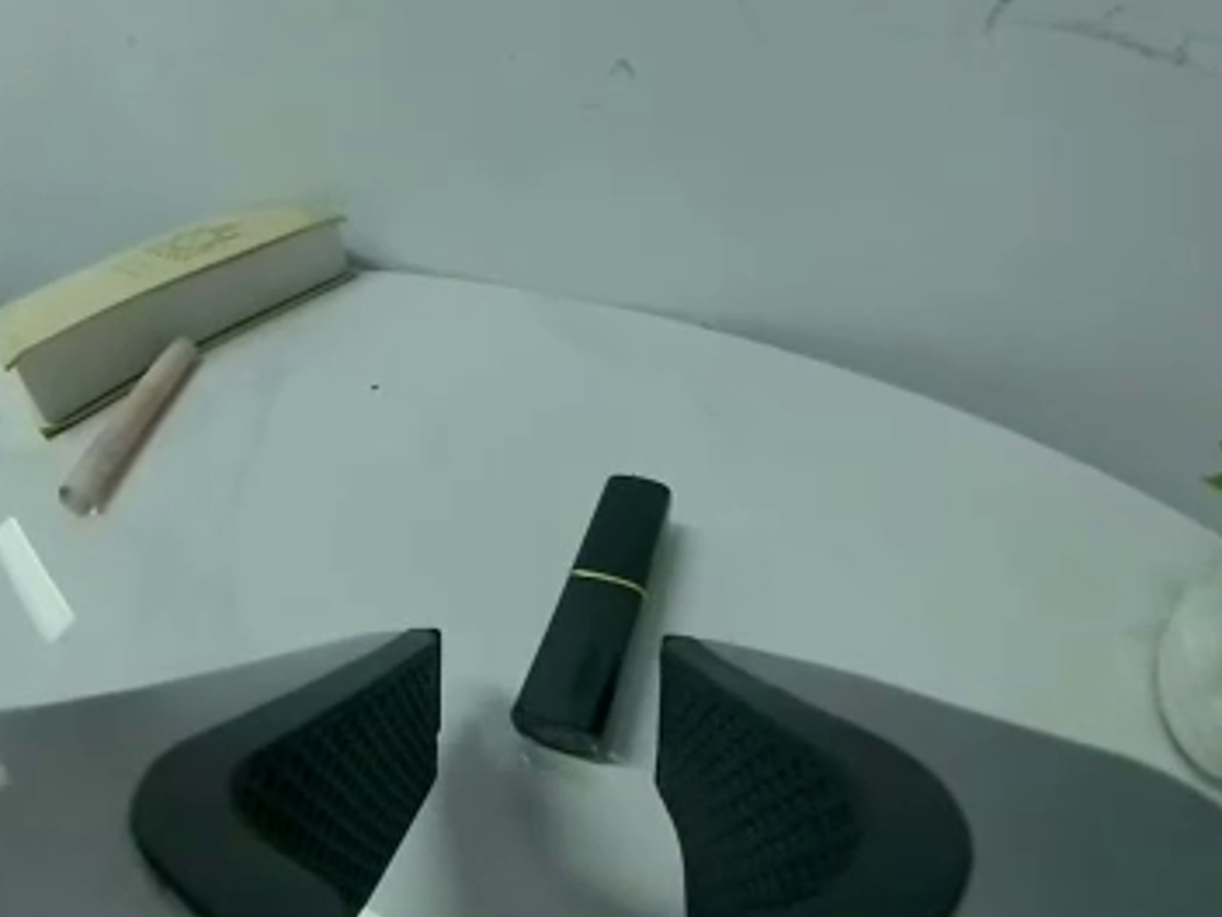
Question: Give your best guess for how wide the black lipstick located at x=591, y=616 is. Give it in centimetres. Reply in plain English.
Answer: To grasp the black lipstick located at x=591, y=616, the gripper must open about 1.9 centimetres.

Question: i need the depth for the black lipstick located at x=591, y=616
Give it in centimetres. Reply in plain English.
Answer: The camera sees the black lipstick located at x=591, y=616 at a depth of 11.7 centimetres.

